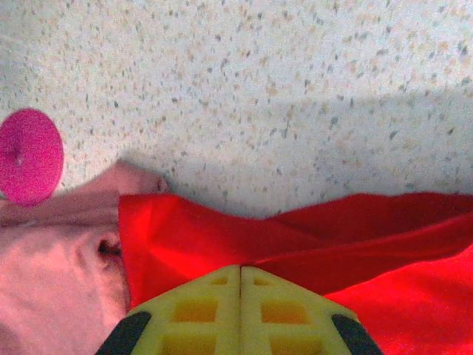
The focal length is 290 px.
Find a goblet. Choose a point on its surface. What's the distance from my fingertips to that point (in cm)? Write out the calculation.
Where the fingertips would meet: at (240, 282), depth ≈ 9.3 cm
Goblet: at (29, 155), depth ≈ 21.4 cm
Forward = object depth - fingertip depth = 21.4 - 9.3 = 12.1 cm
Right of the fingertips ≈ -15.7 cm
Down from the fingertips ≈ -5.0 cm
Straight-line distance = sqrt(forward^2 + right^2 + down^2) = sqrt(12.1^2 + (-15.7)^2 + (-5.0)^2) = 20.4 cm
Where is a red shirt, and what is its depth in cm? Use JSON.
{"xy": [399, 296], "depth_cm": 12.1}
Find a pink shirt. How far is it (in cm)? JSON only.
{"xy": [52, 274], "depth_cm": 17.8}
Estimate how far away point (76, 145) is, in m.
0.203
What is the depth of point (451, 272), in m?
0.114
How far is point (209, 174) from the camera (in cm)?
17.0
